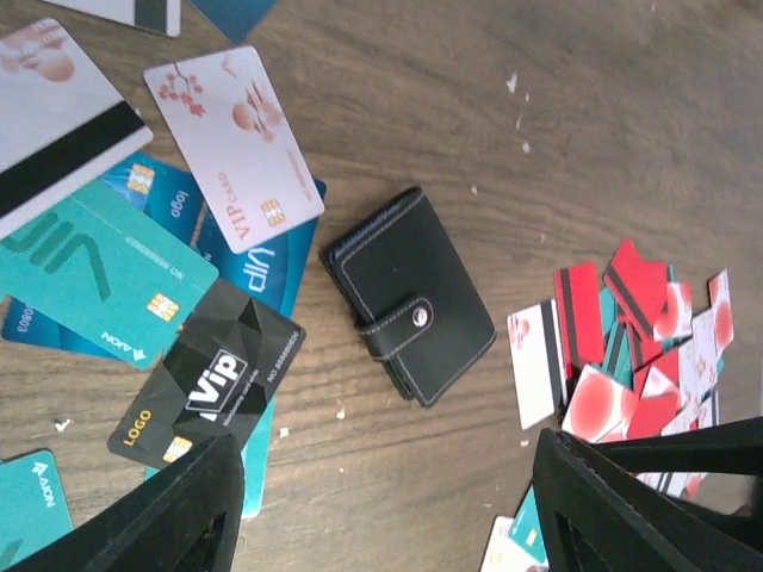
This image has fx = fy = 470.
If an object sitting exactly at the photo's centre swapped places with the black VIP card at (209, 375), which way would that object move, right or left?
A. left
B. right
A
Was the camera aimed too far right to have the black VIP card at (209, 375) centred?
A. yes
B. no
A
